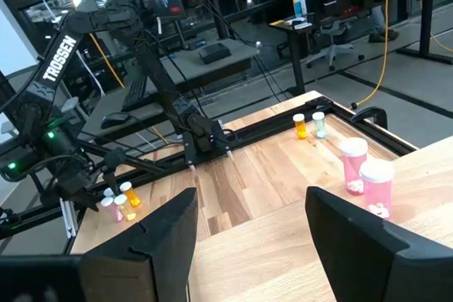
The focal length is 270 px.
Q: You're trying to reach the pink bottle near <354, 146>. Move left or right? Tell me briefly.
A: Right, as far as I can tell.
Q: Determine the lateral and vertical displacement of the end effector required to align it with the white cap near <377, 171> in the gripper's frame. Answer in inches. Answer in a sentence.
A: Go 4.6 inches to the right and 1.8 inches down.
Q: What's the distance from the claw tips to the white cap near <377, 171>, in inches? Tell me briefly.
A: About 6.9 inches from the white cap near <377, 171>.
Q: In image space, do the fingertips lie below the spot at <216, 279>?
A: No.
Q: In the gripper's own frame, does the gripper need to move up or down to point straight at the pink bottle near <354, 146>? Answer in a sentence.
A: Go down.
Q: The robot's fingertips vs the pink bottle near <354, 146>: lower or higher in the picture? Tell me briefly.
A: The robot's fingertips are lower in the picture.
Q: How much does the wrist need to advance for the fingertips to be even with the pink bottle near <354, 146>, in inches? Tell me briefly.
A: About 6.4 inches.
